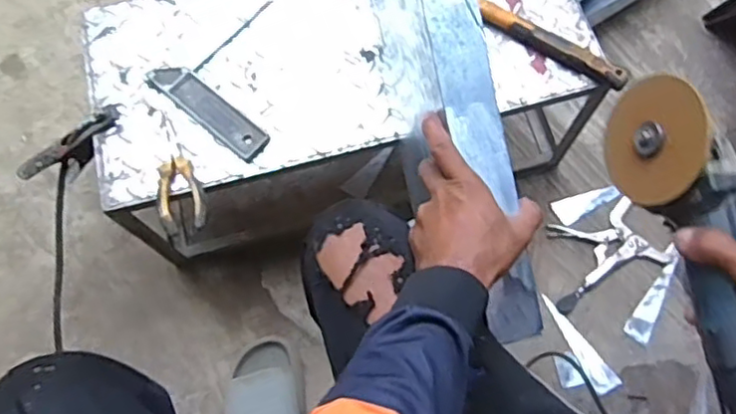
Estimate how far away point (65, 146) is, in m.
0.817
